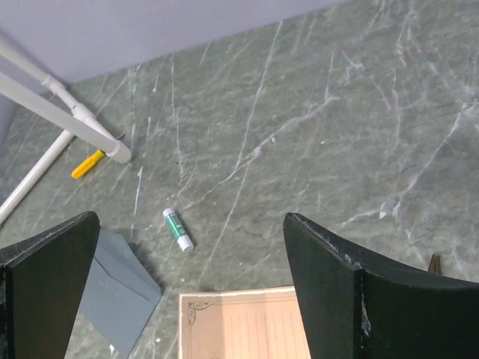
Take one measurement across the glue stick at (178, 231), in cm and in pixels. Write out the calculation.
True size: about 8.4 cm
Endpoints: (166, 208), (189, 251)
Apparent size = sqrt((189 - 166)^2 + (251 - 208)^2) = 49 px
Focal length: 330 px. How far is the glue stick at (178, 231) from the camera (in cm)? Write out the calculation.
Depth = focal length * true size / apparent size = 330 * 8.4 / 49 = 56.6 cm
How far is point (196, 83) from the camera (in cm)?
65.5
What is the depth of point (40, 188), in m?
0.756
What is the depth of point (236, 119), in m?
0.579
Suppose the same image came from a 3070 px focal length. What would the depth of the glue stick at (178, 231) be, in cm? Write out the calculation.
Depth = focal length * true size / apparent size = 3070 * 8.4 / 49 = 526.3 cm
